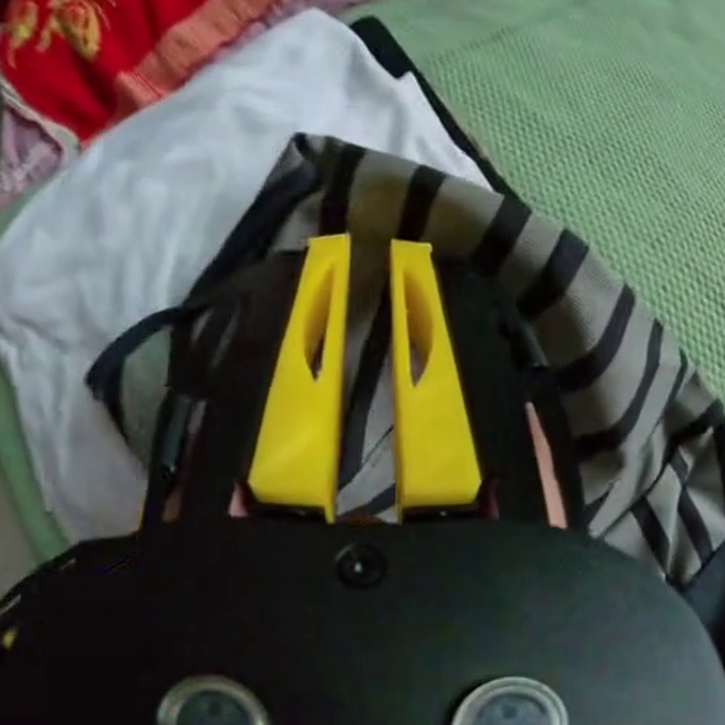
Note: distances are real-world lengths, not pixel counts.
1. How far is it from pixel (554,27) over to pixel (271,76)?
around 33.5 cm
2. Is pixel (271,76) nearer to the camera than pixel (153,44), or the other way round?
pixel (271,76)
3. Of the two, pixel (671,296) and pixel (308,210), which one is farther back?
pixel (671,296)
4. Depth reading at pixel (513,169)?
around 29.4 cm
5. Estimate the camera's range to pixel (708,60).
around 27.3 cm
6. Report the depth value at pixel (554,27).
around 30.7 cm
7. Distance from pixel (153,44) to pixel (708,60)?
around 64.7 cm
